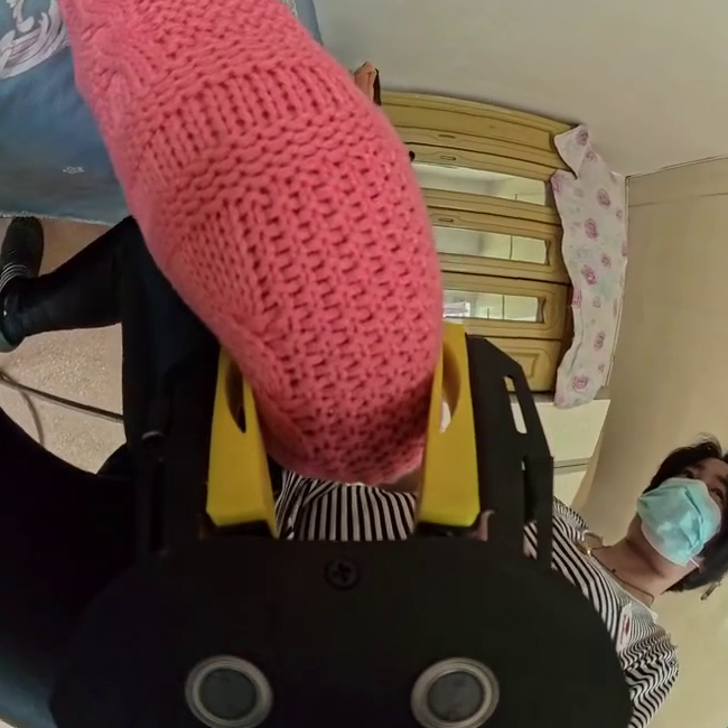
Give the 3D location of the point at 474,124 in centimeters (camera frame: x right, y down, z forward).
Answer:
(69.2, -139.8, 146.2)

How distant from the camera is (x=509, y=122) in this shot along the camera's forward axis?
144.9 cm

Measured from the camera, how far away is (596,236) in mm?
1592

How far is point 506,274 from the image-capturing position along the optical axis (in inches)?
69.29

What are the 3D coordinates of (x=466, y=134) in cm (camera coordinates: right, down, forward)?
(63.4, -132.4, 148.2)

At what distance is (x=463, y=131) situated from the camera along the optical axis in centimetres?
147.7

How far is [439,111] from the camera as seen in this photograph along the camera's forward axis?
1445 mm

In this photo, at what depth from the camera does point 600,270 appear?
63.87 inches

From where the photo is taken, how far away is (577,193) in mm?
1533

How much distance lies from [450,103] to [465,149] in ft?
1.049

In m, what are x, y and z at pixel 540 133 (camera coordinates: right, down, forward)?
(1.146, -1.397, 1.451)

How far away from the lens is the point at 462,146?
150.2cm

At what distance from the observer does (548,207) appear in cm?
162.4
